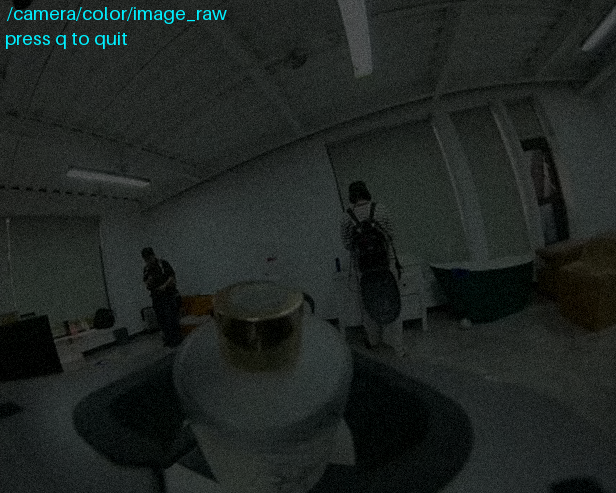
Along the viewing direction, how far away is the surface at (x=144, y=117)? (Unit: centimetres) 166cm
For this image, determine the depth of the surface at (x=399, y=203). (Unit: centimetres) 282cm
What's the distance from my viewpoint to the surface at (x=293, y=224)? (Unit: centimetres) 310cm
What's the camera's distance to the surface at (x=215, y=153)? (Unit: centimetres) 296cm
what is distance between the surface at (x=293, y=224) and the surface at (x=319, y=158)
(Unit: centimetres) 102cm
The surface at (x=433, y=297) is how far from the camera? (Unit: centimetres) 262cm
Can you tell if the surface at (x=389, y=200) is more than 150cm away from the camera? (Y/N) Y
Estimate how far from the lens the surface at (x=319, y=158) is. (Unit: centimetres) 298cm
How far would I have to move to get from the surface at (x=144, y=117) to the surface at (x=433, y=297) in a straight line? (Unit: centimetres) 400cm
